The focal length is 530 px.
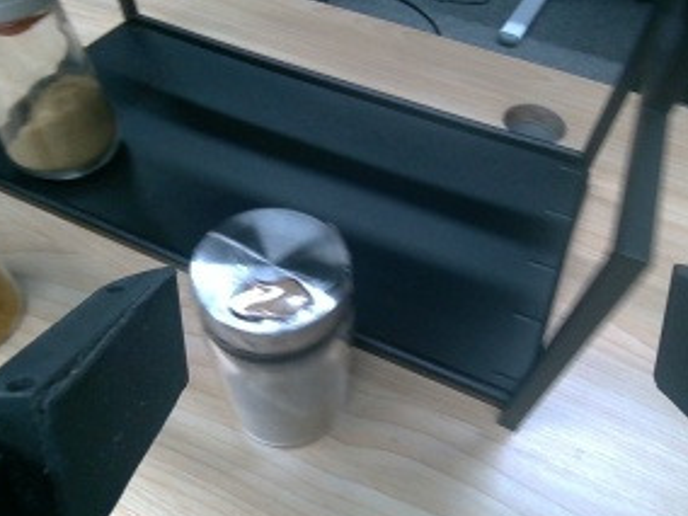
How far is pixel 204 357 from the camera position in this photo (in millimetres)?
251

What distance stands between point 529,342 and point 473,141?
15.8cm

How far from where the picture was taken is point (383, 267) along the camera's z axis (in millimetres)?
291

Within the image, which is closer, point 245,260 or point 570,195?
point 245,260

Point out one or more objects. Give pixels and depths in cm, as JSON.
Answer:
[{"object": "white-lidded jar", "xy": [25, 69], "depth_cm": 26.5}]

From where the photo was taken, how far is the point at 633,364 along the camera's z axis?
0.257m

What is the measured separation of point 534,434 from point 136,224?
235 mm

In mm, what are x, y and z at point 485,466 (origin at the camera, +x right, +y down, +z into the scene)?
(60, 88, 221)

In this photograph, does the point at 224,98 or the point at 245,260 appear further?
the point at 224,98

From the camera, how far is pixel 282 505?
8.24 inches

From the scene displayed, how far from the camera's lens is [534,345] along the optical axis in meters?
0.264

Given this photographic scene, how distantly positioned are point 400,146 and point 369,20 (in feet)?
0.622

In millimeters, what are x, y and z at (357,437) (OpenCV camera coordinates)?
(6, 76, 226)

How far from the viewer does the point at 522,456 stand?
226 mm

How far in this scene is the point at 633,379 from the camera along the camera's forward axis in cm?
25.2

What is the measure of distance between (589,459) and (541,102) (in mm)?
284

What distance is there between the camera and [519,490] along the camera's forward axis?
0.216 metres
